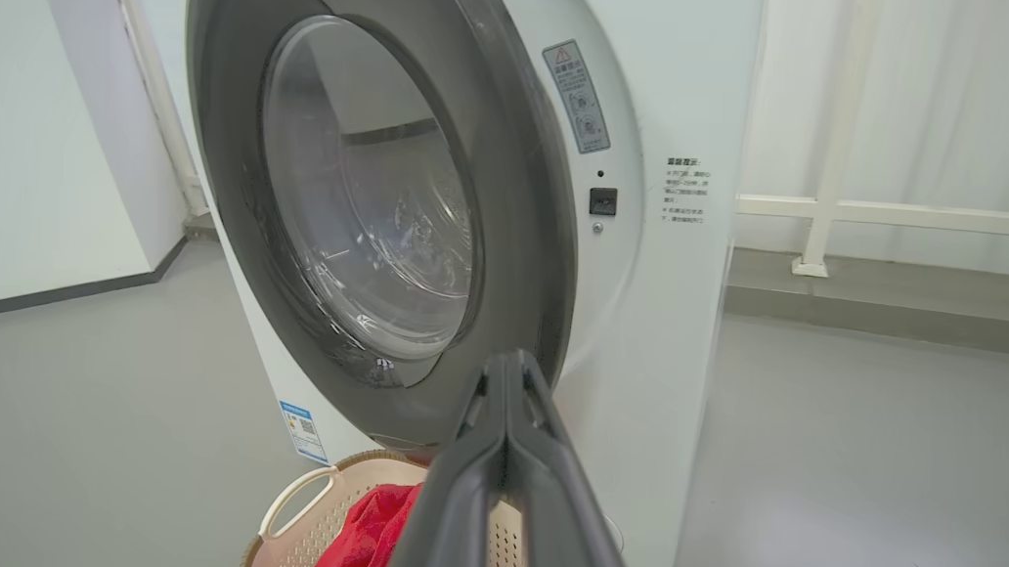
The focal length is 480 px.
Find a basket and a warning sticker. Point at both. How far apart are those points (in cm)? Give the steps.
Basket: pixel (283, 552), depth ≈ 52.1 cm
Warning sticker: pixel (561, 56), depth ≈ 36.1 cm
Gap across the image ≈ 54.2 cm
Depth gap = 52.1 - 36.1 = 16.0 cm
Straight-line distance = sqrt(gap across the image^2 + depth gap^2) = sqrt(54.2^2 + 16.0^2) = 56.5 cm
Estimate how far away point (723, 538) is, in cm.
61.9
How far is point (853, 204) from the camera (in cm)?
105.4
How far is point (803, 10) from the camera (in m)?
0.985
